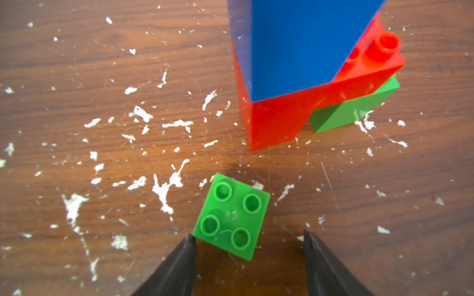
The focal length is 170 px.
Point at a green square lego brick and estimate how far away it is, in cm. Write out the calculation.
Pixel: (229, 222)
Endpoints: (203, 205), (260, 227)
Apparent size = √((260 - 203)² + (227 - 205)²) = 61 px
Real size ≈ 3.0 cm
Distance = focal length · real size / apparent size = 170 · 3.0 / 61 = 8.4 cm
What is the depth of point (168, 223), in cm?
10.2
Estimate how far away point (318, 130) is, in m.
0.112
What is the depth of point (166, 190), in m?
0.108
